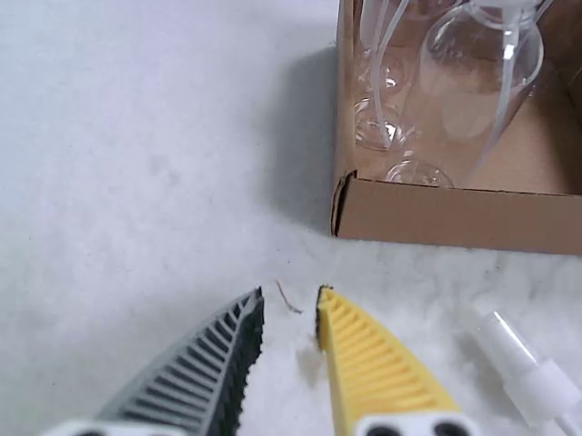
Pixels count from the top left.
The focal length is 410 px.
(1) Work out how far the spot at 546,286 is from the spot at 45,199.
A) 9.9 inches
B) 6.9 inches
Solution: A
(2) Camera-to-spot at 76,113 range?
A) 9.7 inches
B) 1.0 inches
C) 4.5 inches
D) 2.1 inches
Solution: A
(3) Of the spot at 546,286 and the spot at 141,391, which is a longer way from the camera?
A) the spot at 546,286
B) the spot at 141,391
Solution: A
